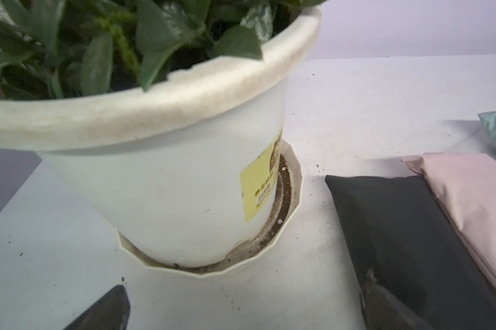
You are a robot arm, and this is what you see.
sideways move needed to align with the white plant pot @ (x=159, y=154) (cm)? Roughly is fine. Left 3 centimetres
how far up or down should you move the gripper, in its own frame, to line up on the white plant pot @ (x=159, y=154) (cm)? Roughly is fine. Up 5 centimetres
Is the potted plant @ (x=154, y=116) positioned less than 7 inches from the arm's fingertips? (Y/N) Y
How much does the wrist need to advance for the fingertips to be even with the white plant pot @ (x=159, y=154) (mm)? Around 13 millimetres
